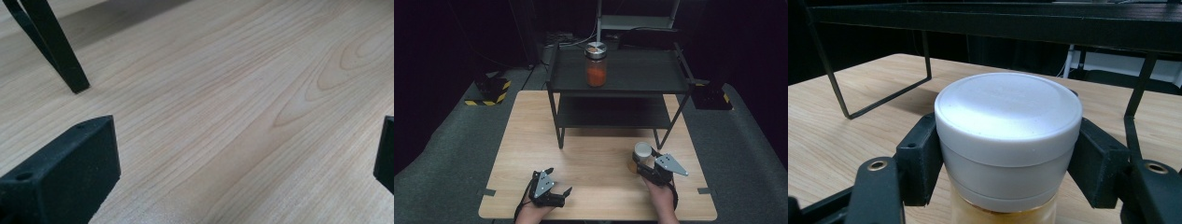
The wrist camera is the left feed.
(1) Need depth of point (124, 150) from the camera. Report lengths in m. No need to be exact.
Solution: Its depth is about 0.19 m.
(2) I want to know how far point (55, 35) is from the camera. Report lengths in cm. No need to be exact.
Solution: It's 20 cm away.
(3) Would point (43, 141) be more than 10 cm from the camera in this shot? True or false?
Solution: True
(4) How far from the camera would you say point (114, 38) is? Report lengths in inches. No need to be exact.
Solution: The depth is 12 in.
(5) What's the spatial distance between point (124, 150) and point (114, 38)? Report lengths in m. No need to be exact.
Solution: Around 0.17 m.
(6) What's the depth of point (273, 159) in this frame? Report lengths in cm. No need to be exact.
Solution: Somewhere near 17 cm.
